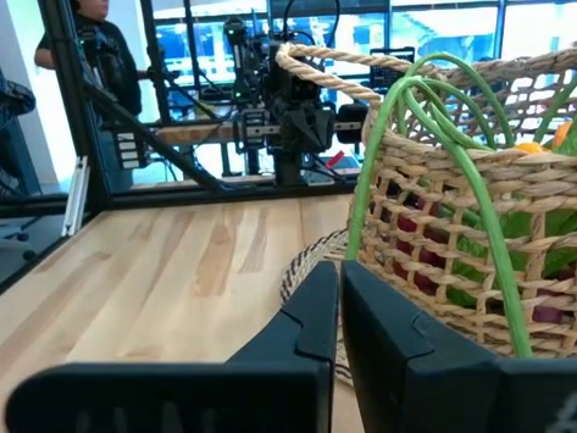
| the point at (404, 148) camera distance | 26cm. |
| nearer to lens (the point at (70, 211) / the point at (539, 78)) | The point at (539, 78). |
| nearer item, the point at (559, 199) vs the point at (253, 196) | The point at (559, 199). |
| the point at (423, 188) compared to the point at (51, 332), nearer | The point at (423, 188). |
| line length the point at (253, 196) to the point at (51, 332) | 40cm. |
